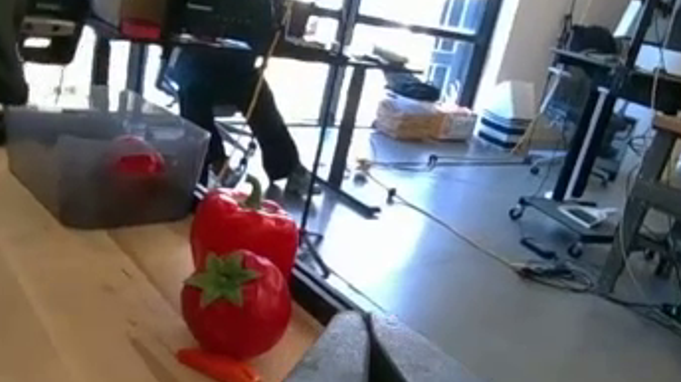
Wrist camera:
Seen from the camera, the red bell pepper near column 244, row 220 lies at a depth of 446 mm.
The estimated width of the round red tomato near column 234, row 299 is 66 mm.
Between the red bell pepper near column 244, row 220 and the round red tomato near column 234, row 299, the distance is 79 mm.
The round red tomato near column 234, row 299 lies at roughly 383 mm from the camera.
